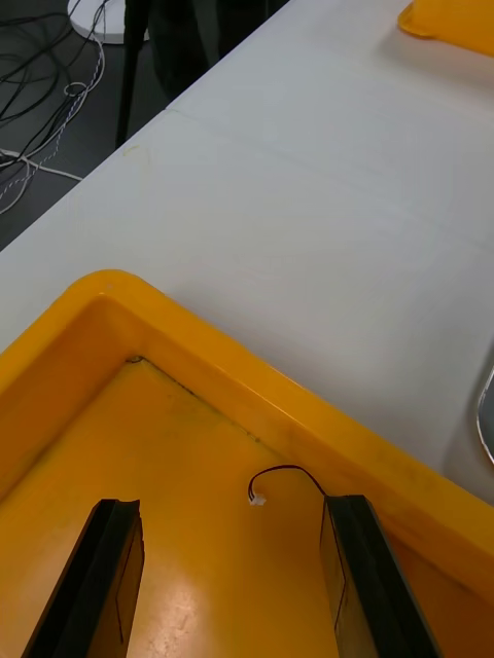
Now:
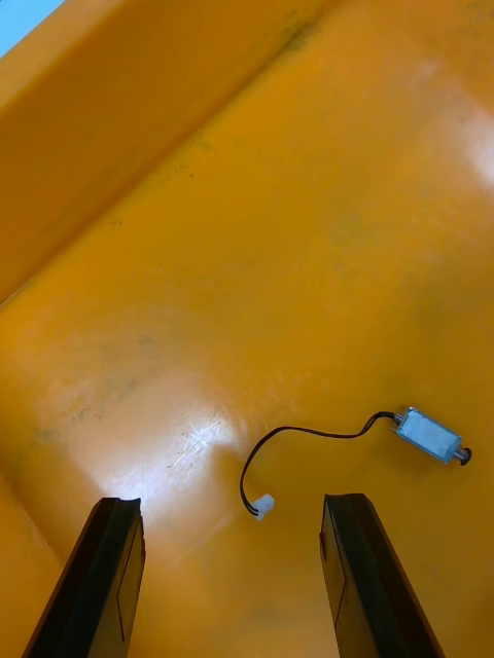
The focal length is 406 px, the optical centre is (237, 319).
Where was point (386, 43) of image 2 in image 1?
[112, 449]
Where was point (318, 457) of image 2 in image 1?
out of view
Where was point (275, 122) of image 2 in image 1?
[26, 535]
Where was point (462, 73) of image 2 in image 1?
[168, 469]
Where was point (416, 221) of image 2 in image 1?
[140, 617]
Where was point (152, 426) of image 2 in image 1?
out of view
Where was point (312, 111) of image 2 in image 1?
[56, 519]
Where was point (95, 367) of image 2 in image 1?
out of view
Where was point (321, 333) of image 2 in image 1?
out of view
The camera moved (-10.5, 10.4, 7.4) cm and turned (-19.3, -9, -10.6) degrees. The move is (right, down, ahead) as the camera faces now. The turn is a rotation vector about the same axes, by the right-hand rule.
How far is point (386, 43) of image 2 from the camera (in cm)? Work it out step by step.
Same point in image 1: (112, 449)
Lens distortion: small
Without the rotation = (112, 449) rotated by (19.3, 9, 10.6) degrees = (175, 289)
Parallax in y = 289 - 43 = 246 px
Pixels from centre = 289 - 319 = -30 px
Depth = (focal length * move down - pixels from centre * move ahead) / parallax = (406 * 10.4 - (-30) * 7.4) / 246 = (4222.4 - (-222)) / 246 = 4444.4 / 246 = 18.1 cm
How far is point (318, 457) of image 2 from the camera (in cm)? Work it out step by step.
Same point in image 1: out of view, so can't triangulate
Depth ~ 15.4 cm
